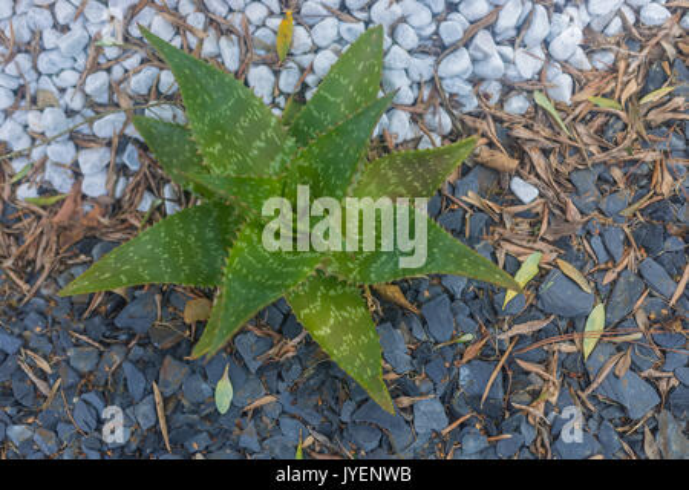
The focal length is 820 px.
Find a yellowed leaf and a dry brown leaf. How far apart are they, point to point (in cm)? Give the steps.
Yellowed leaf: at (593, 329), depth ≈ 89.2 cm
Dry brown leaf: at (525, 328), depth ≈ 89.1 cm
Gap in the image plane ≈ 7.3 cm
Depth gap = 89.2 − 89.1 = 0.1 cm
Distance = √(gap in the image plane² + depth gap²) = √(7.3² + 0.1²) = 7.3 cm
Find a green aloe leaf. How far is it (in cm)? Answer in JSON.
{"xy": [434, 264], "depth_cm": 73.9}
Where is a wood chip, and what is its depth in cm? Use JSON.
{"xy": [161, 415], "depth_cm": 88.1}
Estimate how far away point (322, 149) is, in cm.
72.7
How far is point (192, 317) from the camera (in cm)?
88.3
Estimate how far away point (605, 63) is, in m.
0.939
